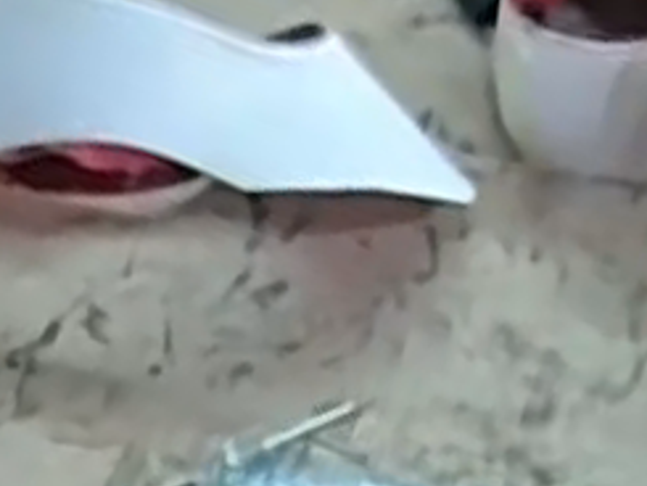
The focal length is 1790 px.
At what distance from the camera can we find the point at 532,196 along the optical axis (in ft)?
2.179

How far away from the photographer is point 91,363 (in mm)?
587

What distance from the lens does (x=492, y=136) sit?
2.257 feet

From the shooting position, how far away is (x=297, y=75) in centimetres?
59.4

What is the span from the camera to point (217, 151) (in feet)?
1.934

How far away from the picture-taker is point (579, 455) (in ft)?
1.871

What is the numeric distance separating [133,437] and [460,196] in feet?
0.497

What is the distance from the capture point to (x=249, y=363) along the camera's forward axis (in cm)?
59.2

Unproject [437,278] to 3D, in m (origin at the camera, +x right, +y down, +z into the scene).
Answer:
(0.039, 0.013, 0.625)

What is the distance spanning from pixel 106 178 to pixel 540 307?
0.533 feet

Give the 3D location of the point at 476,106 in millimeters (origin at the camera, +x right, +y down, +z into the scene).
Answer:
(59, -52, 693)

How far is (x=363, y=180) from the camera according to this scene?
61.1 centimetres

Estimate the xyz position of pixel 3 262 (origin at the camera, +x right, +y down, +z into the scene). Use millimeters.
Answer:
(-112, 7, 623)

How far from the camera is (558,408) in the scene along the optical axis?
58.6 centimetres

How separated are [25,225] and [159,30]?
10.1 centimetres
